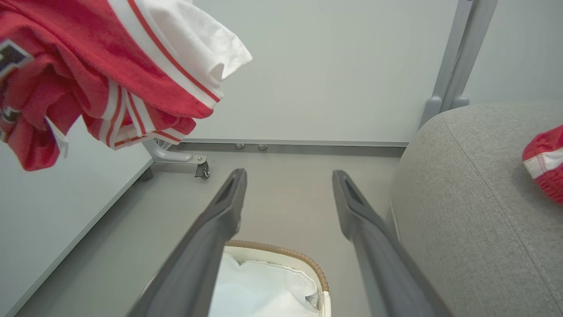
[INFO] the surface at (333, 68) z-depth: 58 centimetres
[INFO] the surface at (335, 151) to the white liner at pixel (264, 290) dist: 53 centimetres
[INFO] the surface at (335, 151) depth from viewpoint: 79 centimetres
